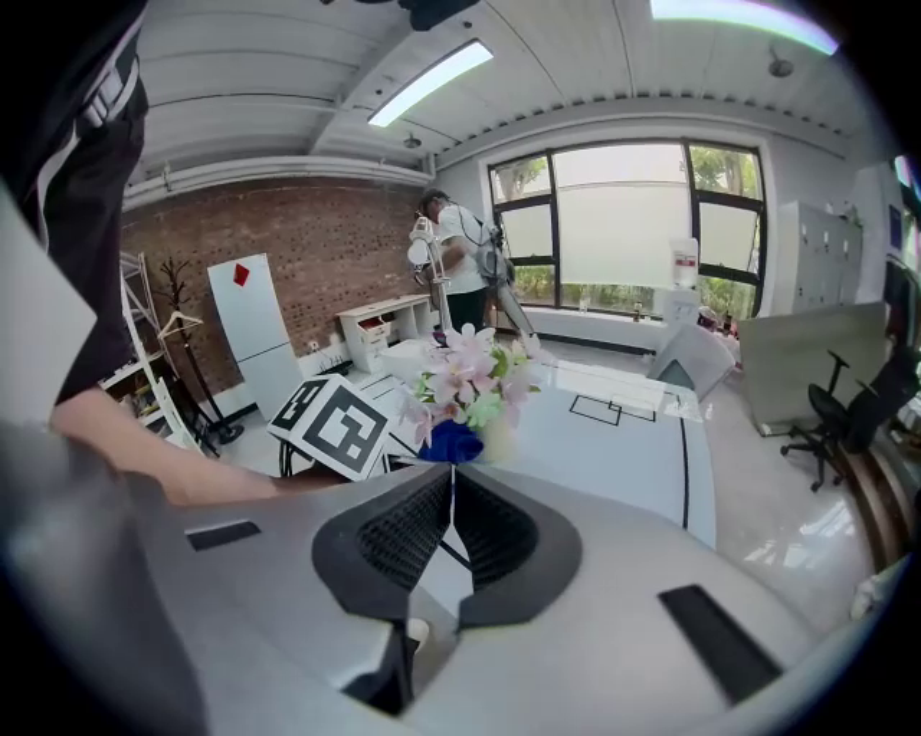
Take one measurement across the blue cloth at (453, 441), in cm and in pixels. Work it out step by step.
Actual span ≈ 6.4 cm
Opposite edges: (432, 439), (482, 445)
Apparent span = √((482 - 432)² + (445 - 439)²) = 50 px
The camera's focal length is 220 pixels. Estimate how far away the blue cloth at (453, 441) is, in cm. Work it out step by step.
Distance = focal length · actual span / apparent span = 220 · 6.4 / 50 = 28.2 cm
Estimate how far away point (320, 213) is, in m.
2.13
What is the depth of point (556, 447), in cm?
33.0
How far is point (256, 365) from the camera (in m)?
1.56
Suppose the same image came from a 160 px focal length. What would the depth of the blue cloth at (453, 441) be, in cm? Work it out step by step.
Distance = focal length · actual span / apparent span = 160 · 6.4 / 50 = 20.5 cm
